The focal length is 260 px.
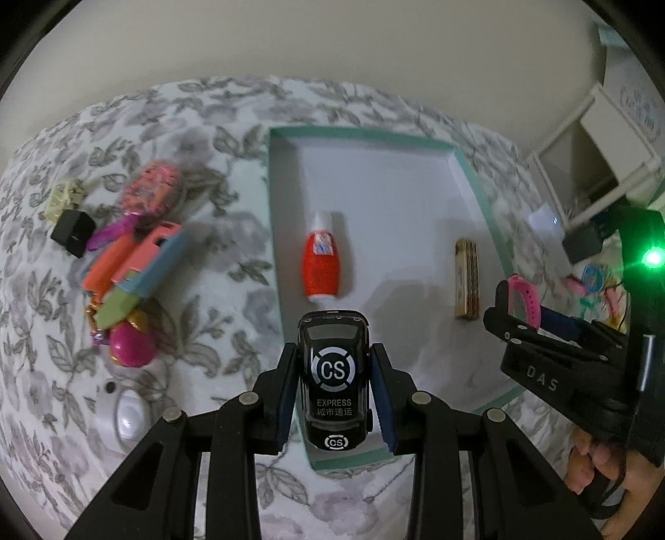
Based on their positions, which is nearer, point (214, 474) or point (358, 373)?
point (214, 474)

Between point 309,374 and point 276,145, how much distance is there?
0.735 ft

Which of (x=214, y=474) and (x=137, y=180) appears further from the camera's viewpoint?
(x=137, y=180)

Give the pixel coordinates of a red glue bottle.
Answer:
(321, 259)

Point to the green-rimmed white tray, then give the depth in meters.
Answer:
(374, 135), 0.241 meters

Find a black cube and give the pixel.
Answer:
(72, 231)

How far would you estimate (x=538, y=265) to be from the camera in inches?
10.70

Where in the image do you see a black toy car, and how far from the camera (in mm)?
[334,374], 97 mm

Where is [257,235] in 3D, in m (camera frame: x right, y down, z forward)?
(-0.062, -0.042, 0.207)

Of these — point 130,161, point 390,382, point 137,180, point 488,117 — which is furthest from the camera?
point 488,117

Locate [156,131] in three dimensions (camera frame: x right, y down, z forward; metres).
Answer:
(-0.223, -0.195, 0.223)

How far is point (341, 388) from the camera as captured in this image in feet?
0.317

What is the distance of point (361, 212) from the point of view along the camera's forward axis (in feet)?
0.756

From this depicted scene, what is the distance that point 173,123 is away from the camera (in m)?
0.231

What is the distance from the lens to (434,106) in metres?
0.339

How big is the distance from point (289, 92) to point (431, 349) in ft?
1.183

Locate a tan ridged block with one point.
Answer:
(466,278)

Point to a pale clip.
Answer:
(62, 197)

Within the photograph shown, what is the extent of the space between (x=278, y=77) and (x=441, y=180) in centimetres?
28.5

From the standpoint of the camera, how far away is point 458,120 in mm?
340

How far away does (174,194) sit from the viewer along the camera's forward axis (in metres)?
0.182

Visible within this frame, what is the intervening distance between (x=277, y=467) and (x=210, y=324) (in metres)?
0.123

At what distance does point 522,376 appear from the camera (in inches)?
4.00
